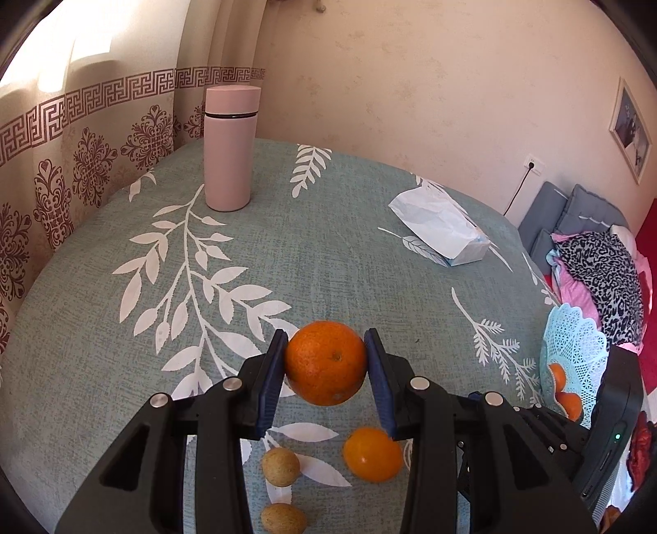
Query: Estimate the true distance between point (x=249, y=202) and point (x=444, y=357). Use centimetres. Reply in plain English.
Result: The straight-line distance between point (x=249, y=202) and point (x=444, y=357) is 31.7 cm.
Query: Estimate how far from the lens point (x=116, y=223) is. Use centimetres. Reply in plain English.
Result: The distance from the camera to point (x=116, y=223) comes out to 23.1 cm.
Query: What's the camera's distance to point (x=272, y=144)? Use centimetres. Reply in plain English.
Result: Point (x=272, y=144) sits 44.0 cm from the camera.
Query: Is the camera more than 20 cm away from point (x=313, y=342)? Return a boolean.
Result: False
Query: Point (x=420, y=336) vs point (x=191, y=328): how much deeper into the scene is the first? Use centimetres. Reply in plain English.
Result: Relative to point (x=191, y=328), point (x=420, y=336) is further back by 5.1 cm.
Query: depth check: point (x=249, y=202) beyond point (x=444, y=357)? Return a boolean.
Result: True
